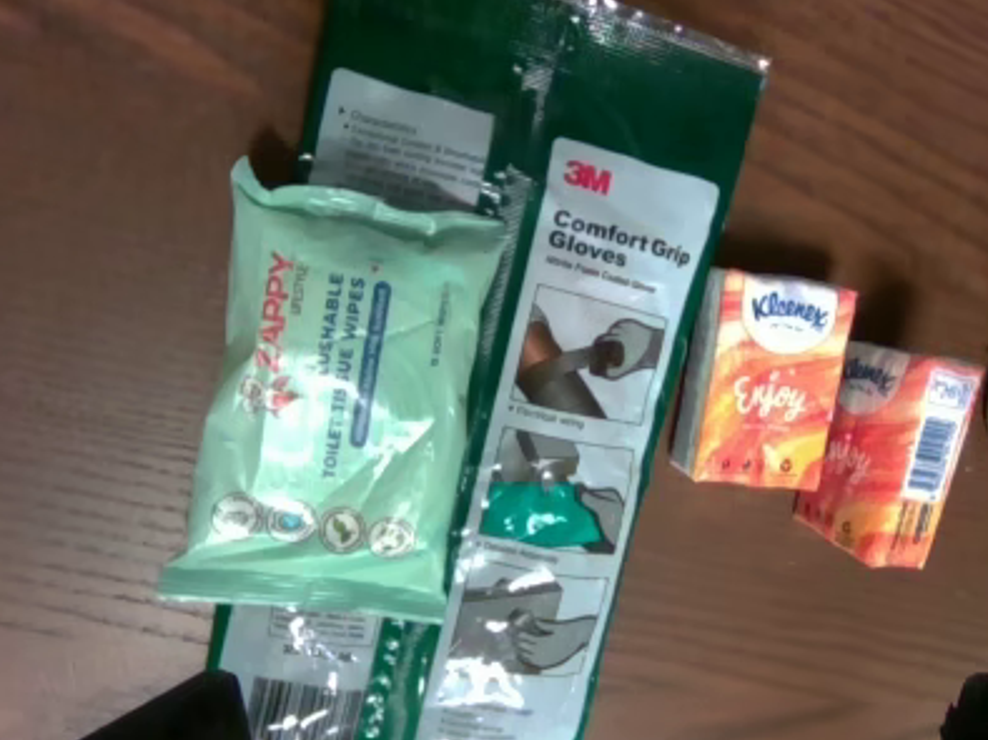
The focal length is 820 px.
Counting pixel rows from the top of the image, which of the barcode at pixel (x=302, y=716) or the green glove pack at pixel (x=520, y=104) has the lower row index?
The green glove pack
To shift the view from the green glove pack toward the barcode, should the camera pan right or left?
Left
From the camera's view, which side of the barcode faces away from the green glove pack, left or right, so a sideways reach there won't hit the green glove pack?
Left
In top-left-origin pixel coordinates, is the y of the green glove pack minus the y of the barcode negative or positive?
Negative
